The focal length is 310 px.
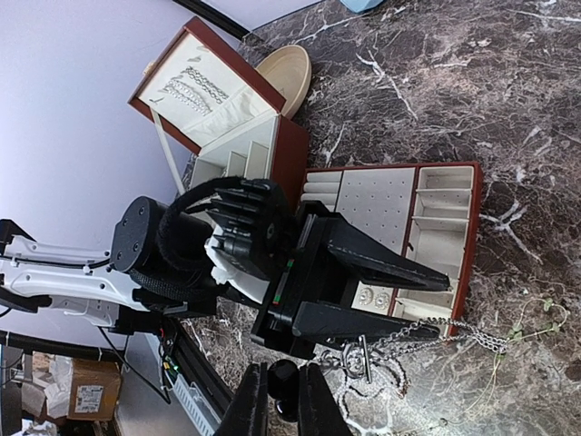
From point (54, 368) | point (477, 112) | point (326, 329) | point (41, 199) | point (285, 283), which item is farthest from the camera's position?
point (54, 368)

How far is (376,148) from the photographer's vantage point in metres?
0.343

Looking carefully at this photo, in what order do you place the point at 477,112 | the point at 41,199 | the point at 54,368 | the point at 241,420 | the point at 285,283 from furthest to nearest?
the point at 54,368 → the point at 41,199 → the point at 477,112 → the point at 285,283 → the point at 241,420

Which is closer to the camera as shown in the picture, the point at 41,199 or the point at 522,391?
the point at 522,391

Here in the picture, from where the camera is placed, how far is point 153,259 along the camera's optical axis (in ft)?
0.634

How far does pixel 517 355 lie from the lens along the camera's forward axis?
18.0 cm

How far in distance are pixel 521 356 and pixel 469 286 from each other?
77 mm

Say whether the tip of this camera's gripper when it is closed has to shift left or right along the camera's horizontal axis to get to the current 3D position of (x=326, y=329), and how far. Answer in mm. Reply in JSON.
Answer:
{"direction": "right", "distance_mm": 23}

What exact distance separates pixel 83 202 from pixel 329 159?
612 millimetres

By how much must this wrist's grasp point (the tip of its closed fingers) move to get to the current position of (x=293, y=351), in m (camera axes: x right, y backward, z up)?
(0.007, -0.087, -0.031)

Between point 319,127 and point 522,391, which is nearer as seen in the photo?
point 522,391

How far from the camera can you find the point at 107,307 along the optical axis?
482 millimetres

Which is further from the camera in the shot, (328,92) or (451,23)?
(328,92)

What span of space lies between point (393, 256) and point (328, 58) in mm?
400

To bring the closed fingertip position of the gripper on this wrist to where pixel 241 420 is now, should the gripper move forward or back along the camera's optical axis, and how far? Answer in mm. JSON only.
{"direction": "back", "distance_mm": 32}

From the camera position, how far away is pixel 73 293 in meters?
0.266

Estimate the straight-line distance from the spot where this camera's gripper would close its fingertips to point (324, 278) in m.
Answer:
0.099

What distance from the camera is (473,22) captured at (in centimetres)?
27.1

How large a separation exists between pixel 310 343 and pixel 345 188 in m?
0.188

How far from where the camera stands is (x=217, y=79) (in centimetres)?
40.1

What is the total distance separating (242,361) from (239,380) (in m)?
0.029

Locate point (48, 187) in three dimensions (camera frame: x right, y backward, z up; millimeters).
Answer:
(-558, -598, 74)

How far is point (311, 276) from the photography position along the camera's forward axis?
18.1 cm

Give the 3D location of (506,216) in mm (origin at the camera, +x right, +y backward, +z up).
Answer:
(191, -218, 2)

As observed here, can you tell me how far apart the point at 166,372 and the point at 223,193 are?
0.595 meters

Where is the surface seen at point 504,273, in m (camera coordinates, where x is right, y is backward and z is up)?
(0.182, -0.208, -0.045)

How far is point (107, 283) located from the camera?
265mm
